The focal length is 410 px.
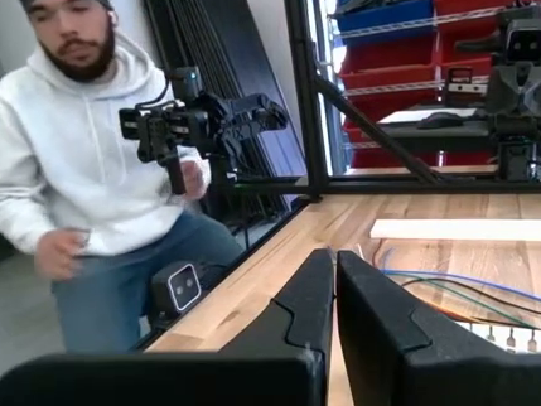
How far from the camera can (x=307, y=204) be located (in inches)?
30.43

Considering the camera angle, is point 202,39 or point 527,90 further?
point 202,39

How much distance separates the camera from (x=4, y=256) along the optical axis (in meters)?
3.326

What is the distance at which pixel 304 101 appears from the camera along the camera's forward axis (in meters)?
0.779

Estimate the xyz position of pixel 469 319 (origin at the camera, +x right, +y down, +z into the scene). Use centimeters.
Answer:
(19.2, 11.3, 38.3)

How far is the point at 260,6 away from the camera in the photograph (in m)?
2.724

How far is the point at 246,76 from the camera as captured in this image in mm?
2779

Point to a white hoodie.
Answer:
[96, 185]

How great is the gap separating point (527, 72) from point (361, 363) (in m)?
0.538

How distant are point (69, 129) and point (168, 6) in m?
2.018

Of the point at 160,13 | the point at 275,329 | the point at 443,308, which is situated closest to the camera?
the point at 275,329

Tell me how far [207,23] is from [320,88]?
200.7 cm

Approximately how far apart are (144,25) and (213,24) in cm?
41.1

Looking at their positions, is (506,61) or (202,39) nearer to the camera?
(506,61)

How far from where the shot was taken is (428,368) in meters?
0.051

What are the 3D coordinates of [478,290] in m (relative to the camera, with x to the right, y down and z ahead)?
(0.222, 0.093, 0.422)

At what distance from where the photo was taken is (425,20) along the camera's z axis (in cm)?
214.2

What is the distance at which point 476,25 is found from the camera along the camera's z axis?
2.037m
